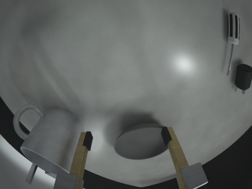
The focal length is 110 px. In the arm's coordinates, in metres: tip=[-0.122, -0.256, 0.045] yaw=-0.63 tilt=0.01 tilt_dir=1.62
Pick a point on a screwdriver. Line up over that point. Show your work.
Screwdriver: pixel (229, 36)
Going straight down, the gripper lands at: (126, 119)
Error right in the image: about 0.171 m
Error up in the image: about 0.146 m
Image right, in the arm's axes = (cos(yaw), sin(yaw)) = (cos(-0.63), sin(-0.63)) = (0.808, -0.589)
Image up, in the arm's axes = (-sin(yaw), cos(yaw)) = (0.589, 0.808)
Move = error right * image right + error up * image up = 0.171 * (0.808, -0.589) + 0.146 * (0.589, 0.808) = (0.224, 0.017) m
New position = tip + move = (-0.122, -0.256) + (0.224, 0.017) = (0.102, -0.239) m
Distance to move = sqrt(0.224^2 + 0.017^2) = 0.225 m
Lined up already (within 0.02 m)? 0.225 >= 0.02, so no
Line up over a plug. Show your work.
Plug: pixel (241, 77)
Going straight down, the gripper lands at: (126, 119)
Error right in the image: about 0.221 m
Error up in the image: about 0.080 m
Image right, in the arm's axes = (cos(yaw), sin(yaw)) = (cos(-0.63), sin(-0.63)) = (0.808, -0.589)
Image up, in the arm's axes = (-sin(yaw), cos(yaw)) = (0.589, 0.808)
Move = error right * image right + error up * image up = 0.221 * (0.808, -0.589) + 0.080 * (0.589, 0.808) = (0.226, -0.066) m
New position = tip + move = (-0.122, -0.256) + (0.226, -0.066) = (0.104, -0.322) m
Distance to move = sqrt(0.226^2 + (-0.066)^2) = 0.235 m
Lined up already (within 0.02 m)? 0.235 >= 0.02, so no
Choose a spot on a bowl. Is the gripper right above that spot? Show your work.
Bowl: pixel (141, 142)
Going straight down, the gripper lands at: (126, 119)
Error right in the image: about 0.027 m
Error up in the image: about -0.064 m
Image right, in the arm's axes = (cos(yaw), sin(yaw)) = (cos(-0.63), sin(-0.63)) = (0.808, -0.589)
Image up, in the arm's axes = (-sin(yaw), cos(yaw)) = (0.589, 0.808)
Move = error right * image right + error up * image up = 0.027 * (0.808, -0.589) + (-0.064) * (0.589, 0.808) = (-0.016, -0.068) m
New position = tip + move = (-0.122, -0.256) + (-0.016, -0.068) = (-0.138, -0.324) m
Distance to move = sqrt((-0.016)^2 + (-0.068)^2) = 0.070 m
Lined up (within 0.02 m)? 0.070 >= 0.02, so no
